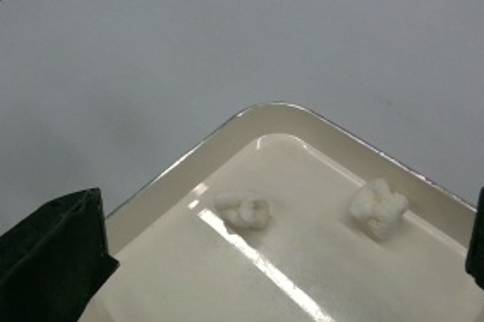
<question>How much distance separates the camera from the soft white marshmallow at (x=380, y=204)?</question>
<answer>0.158m</answer>
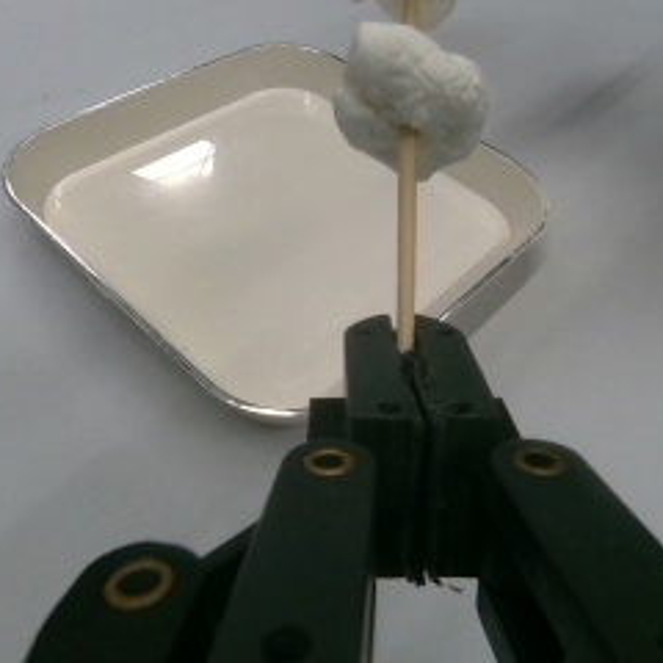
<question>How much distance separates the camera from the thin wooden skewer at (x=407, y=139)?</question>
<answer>0.112m</answer>
